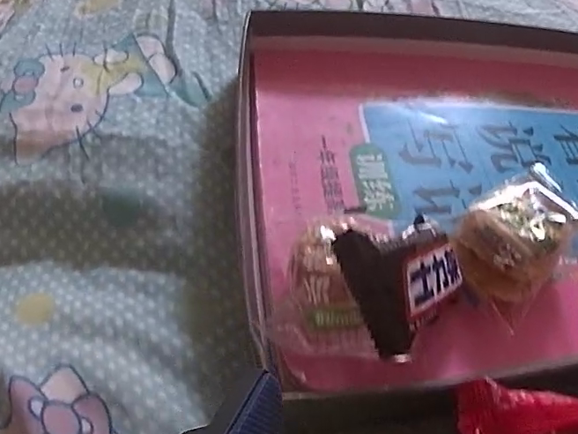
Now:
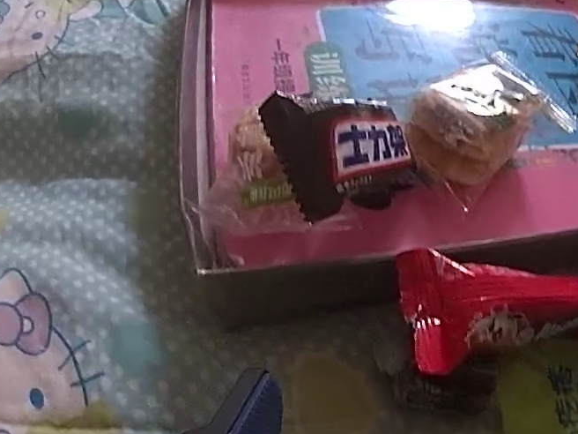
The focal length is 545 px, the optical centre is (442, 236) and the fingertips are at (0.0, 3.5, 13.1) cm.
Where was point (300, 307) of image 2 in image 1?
[357, 419]
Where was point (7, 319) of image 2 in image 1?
[64, 419]
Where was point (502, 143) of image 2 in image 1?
[545, 266]
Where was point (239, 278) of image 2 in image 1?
[309, 402]
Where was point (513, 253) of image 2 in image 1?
[556, 377]
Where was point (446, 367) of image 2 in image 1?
out of view
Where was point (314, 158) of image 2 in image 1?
[387, 296]
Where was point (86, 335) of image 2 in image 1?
out of view
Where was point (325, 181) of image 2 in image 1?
[398, 319]
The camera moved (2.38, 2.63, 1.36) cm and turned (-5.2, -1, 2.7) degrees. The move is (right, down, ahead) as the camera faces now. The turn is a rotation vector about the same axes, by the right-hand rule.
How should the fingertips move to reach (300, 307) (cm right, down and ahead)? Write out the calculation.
Same point in image 1: (357, 419)
Lens distortion: small
With the camera's turn undone = (357, 419) rotated by (5.2, 1, -2.7) degrees = (376, 369)
Disparity in x = 376 - 300 = 76 px
Pixels from centre = 376 - 442 = -66 px
Depth = (focal length · move right - pixels from centre · move ahead) / disparity = (545 · 2.38 - (-66) · 1.36) / 76 = (1297.1 - (-89.76)) / 76 = 1386.86 / 76 = 18.2 cm
Right of the camera ≈ -4.9 cm
Down from the camera ≈ 2.5 cm
From the fingertips = (right, down, depth) - fingertips = (-4.9, 2.5, 18.2) - (0.0, 3.5, 13.1) = (-4.9, -1.0, 5.1) cm
Is that point where the fingertips would close? no
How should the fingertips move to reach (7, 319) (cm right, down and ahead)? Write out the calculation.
Same point in image 1: (64, 419)
Lens distortion: too large to triangulate
Depth ≈ 13.9 cm
Right of the camera ≈ -14.7 cm
Down from the camera ≈ 2.8 cm
From the fingertips = (right, down, depth) - fingertips = (-14.7, 2.8, 13.9) - (0.0, 3.5, 13.1) = (-14.7, -0.7, 0.8) cm
Is that point where the fingertips would close? no
